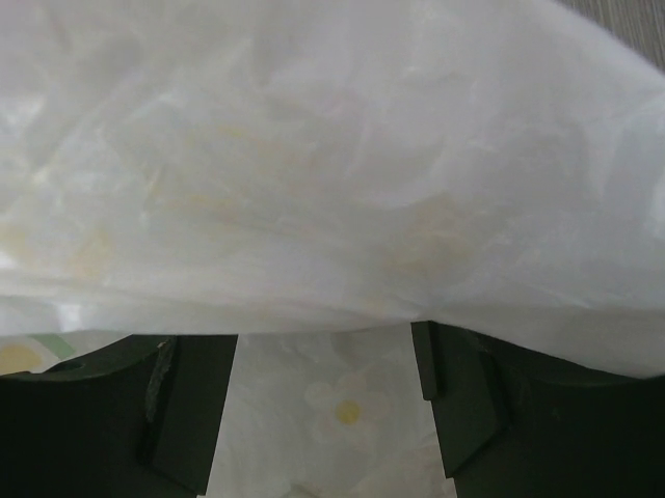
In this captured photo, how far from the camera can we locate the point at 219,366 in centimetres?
12.3

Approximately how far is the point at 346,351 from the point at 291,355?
2.8 centimetres

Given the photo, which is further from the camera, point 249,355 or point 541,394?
point 249,355

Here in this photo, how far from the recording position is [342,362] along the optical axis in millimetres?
204

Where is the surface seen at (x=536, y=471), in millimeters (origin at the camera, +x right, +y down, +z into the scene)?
(34, 37, 67)

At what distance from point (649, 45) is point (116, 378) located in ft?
1.04

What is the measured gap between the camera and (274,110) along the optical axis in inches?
6.83

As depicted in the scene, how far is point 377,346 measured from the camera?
206mm

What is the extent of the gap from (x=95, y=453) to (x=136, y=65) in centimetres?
16.8

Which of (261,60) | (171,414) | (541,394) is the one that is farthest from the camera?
(261,60)

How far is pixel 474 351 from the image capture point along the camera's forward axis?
0.294 feet

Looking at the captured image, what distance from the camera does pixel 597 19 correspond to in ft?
0.78

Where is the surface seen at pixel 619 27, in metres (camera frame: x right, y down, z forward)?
(0.169, -0.131, 0.238)

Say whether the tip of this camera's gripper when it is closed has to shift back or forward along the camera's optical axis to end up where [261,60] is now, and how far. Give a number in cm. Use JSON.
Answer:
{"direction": "forward", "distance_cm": 2.5}

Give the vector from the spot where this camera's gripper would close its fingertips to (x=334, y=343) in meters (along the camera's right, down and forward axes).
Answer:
(0.003, 0.030, 0.055)

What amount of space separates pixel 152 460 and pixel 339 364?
13.1 centimetres

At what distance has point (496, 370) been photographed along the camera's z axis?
7.9 centimetres

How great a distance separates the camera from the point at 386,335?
206mm

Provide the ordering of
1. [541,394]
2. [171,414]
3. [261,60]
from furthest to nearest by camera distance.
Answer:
1. [261,60]
2. [171,414]
3. [541,394]

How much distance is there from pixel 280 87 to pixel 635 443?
167 mm

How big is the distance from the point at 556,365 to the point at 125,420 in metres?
0.08

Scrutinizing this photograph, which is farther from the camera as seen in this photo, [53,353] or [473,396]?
[53,353]

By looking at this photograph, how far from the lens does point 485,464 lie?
83mm

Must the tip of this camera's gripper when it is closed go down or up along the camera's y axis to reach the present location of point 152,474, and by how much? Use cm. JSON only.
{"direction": "down", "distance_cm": 2.7}

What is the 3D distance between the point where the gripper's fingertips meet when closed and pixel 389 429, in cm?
9.3

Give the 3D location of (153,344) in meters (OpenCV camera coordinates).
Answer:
(-0.040, 0.021, 0.090)

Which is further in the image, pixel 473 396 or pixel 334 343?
pixel 334 343
